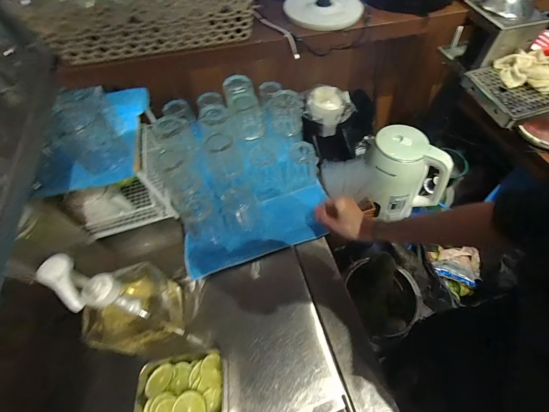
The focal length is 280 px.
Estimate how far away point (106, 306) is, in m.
0.391
